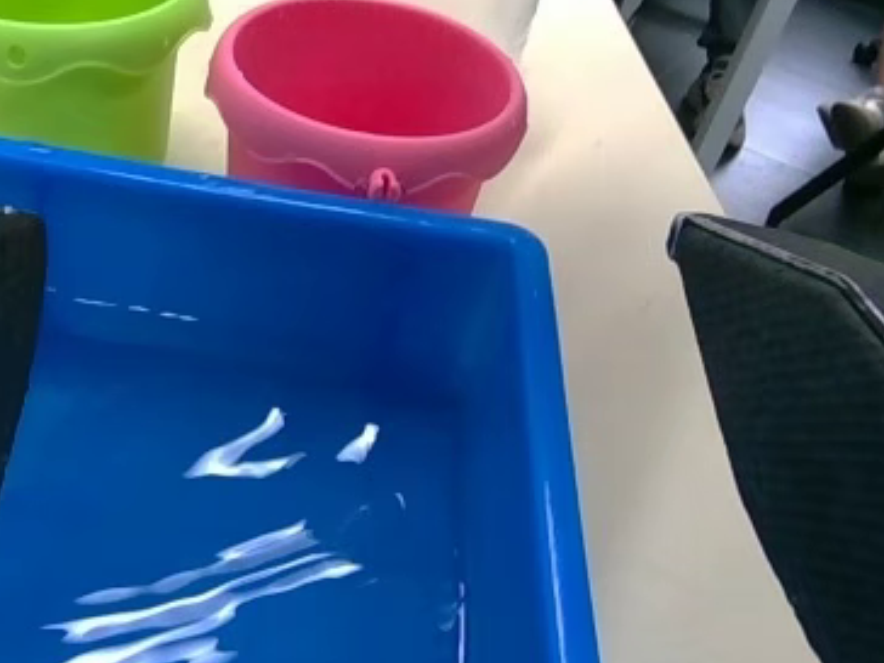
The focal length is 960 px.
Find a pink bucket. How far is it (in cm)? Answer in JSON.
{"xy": [370, 98], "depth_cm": 37.7}
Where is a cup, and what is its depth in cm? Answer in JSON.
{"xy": [47, 30], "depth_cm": 30.6}
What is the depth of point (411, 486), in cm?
27.1
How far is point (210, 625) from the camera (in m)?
0.228
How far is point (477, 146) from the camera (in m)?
0.292
